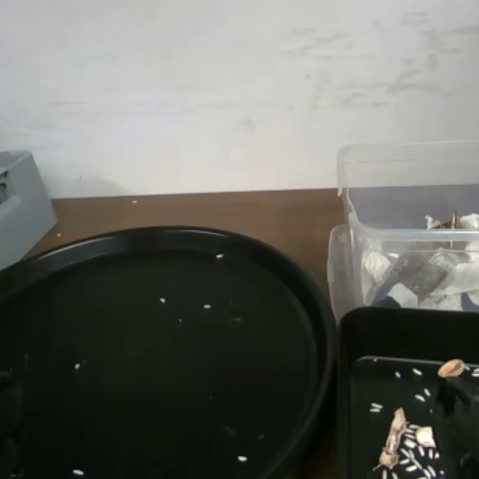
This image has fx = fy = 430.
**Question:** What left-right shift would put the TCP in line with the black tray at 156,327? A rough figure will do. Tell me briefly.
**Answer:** About 6 centimeters to the left, I think.

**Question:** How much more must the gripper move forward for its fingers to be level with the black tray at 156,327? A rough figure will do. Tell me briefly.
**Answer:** Around 24 centimeters to go.

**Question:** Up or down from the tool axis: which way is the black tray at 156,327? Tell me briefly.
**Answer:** Move the gripper down.

